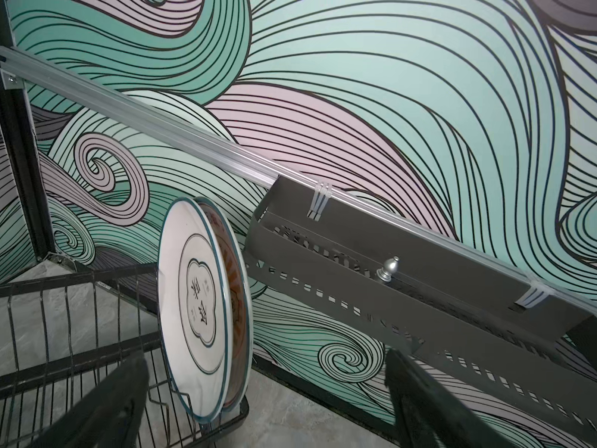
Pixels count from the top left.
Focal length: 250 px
closest to fingertips between the orange-edged plate at pixel (x=238, y=295) and the teal-rimmed plate at pixel (x=203, y=310): the orange-edged plate
